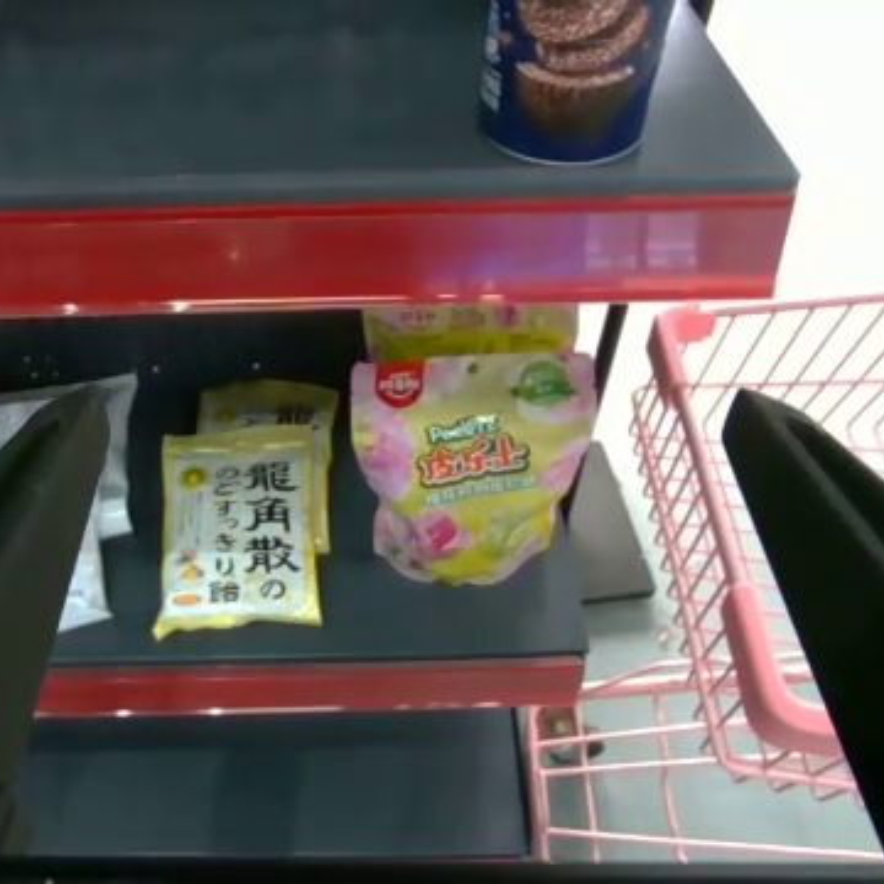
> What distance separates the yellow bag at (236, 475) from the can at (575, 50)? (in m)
Around 0.494 m.
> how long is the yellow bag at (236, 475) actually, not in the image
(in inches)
Best guess, 6.7 in.
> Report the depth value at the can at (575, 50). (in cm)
The can at (575, 50) sits about 27.5 cm away.
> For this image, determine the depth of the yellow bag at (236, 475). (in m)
0.706 m or so.
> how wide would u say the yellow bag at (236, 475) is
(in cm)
About 12.2 cm across.
